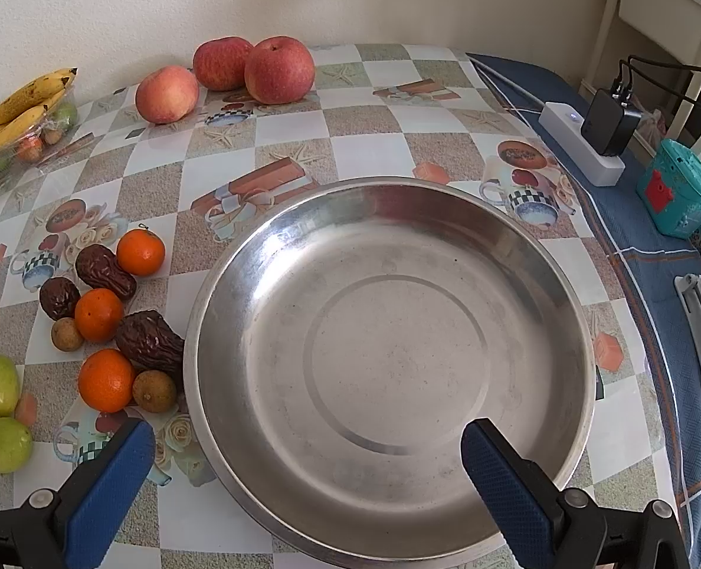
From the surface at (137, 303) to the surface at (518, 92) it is 0.476 m.
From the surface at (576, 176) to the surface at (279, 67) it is 0.306 m.
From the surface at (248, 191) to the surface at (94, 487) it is 0.236 m.
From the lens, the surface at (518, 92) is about 0.382 m away.
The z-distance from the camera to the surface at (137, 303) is 0.216 m.
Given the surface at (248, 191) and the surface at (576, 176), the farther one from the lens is the surface at (576, 176).
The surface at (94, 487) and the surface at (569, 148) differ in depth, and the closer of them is the surface at (94, 487).
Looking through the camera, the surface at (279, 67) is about 0.297 m away.
